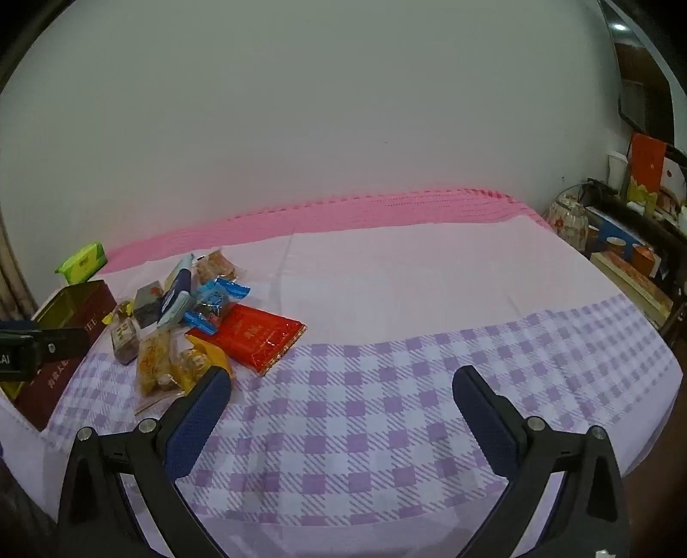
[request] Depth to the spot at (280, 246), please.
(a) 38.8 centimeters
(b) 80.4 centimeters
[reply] (a) 38.8 centimeters
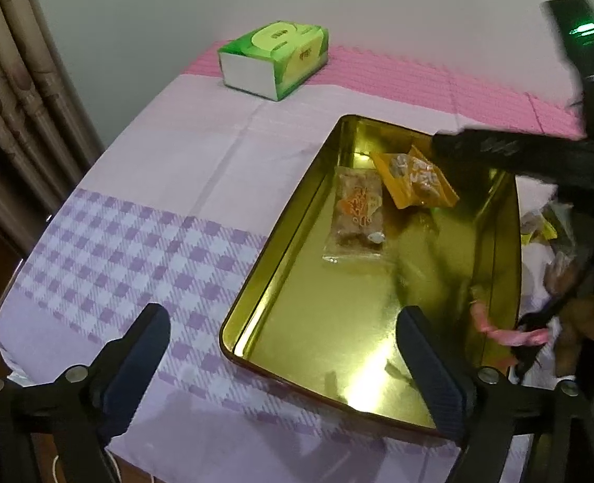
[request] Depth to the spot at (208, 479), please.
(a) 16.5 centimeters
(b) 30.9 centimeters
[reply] (a) 16.5 centimeters
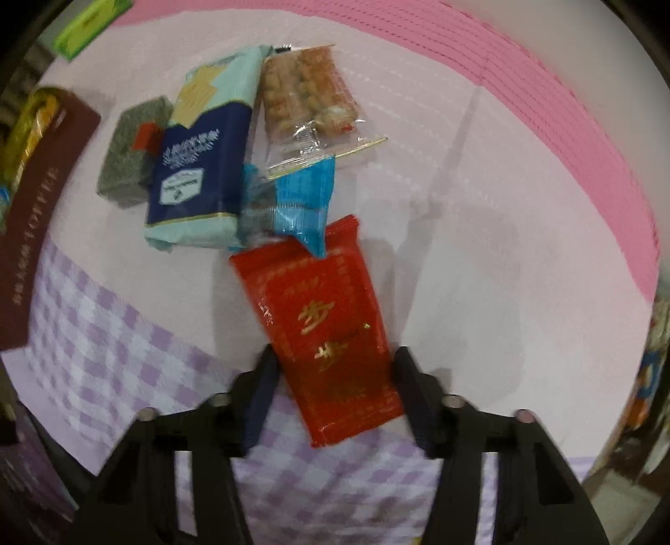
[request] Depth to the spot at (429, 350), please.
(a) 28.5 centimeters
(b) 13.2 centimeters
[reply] (b) 13.2 centimeters
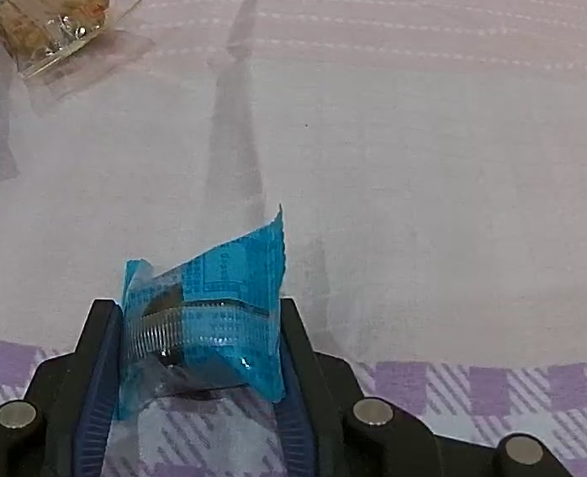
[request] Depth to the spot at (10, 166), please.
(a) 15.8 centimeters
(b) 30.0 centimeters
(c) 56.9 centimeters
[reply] (a) 15.8 centimeters
